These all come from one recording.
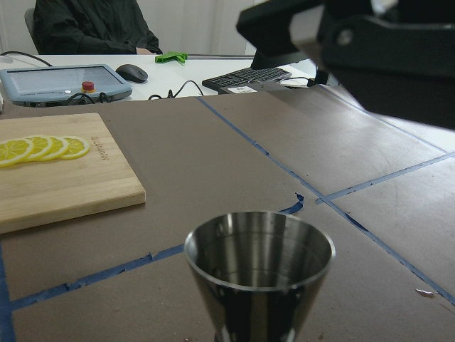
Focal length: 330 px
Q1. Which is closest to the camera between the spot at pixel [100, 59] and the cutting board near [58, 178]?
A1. the cutting board near [58, 178]

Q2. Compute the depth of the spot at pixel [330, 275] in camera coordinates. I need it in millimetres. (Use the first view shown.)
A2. about 361 millimetres

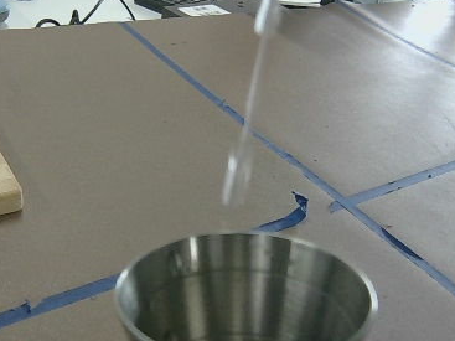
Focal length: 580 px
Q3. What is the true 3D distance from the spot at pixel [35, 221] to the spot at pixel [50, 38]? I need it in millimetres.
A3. about 323 millimetres

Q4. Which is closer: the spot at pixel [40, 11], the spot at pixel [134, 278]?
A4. the spot at pixel [134, 278]

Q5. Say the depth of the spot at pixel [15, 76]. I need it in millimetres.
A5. about 552 millimetres

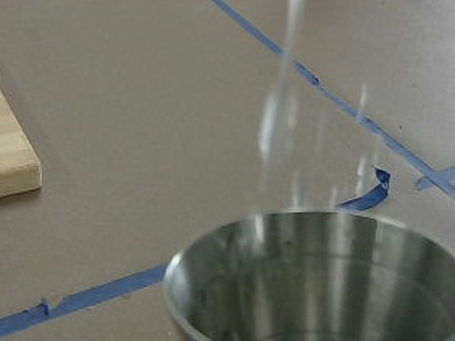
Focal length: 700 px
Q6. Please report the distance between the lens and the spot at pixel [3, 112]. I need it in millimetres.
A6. about 426 millimetres

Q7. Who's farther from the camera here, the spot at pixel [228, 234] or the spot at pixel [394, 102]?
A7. the spot at pixel [394, 102]

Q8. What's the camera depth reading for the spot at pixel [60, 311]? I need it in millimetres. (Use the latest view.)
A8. about 334 millimetres

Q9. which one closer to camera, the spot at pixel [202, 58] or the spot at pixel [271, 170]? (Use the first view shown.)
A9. the spot at pixel [271, 170]

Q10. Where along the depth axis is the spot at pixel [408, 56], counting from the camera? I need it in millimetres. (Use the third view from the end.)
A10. about 74 millimetres

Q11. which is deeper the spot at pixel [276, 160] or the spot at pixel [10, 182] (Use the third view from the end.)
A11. the spot at pixel [276, 160]

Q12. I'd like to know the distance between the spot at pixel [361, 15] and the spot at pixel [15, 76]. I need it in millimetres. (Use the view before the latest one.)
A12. about 594 millimetres

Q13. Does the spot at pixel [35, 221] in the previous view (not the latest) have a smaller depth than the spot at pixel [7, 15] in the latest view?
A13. yes

